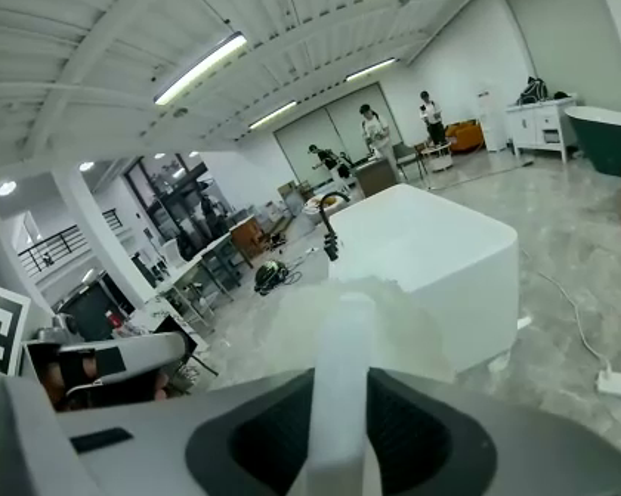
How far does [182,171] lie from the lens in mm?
6945

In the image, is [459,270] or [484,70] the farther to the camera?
[484,70]

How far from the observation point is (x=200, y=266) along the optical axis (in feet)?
10.039

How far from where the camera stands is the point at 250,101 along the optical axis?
166.09 inches

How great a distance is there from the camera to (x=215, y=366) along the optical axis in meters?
1.873

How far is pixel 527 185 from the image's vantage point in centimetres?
173.3

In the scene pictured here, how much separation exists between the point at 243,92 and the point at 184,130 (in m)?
1.321

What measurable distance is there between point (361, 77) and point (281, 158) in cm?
341.3

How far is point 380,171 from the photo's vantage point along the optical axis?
2.670 m

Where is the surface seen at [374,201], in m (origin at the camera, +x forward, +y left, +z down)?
(1.781, -0.529, -0.394)

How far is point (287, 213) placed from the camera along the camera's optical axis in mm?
6863

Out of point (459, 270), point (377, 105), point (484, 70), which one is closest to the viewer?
point (459, 270)

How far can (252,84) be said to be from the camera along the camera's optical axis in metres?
3.544

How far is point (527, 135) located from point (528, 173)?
87.1 centimetres

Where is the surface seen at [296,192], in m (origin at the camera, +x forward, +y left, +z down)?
(6.551, 0.432, -1.642)

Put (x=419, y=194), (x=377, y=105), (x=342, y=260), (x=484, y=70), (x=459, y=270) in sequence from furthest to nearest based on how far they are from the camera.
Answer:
(x=377, y=105), (x=484, y=70), (x=419, y=194), (x=342, y=260), (x=459, y=270)

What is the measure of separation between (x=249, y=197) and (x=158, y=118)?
162.14 inches

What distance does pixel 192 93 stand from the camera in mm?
2827

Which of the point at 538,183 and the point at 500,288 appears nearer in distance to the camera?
the point at 500,288

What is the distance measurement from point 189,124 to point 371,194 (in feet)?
11.882

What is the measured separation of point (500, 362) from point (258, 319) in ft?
6.940

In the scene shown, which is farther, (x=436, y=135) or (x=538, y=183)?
(x=436, y=135)

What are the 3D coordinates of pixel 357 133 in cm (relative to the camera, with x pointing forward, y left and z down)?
(616.8, -131.4, -345.0)
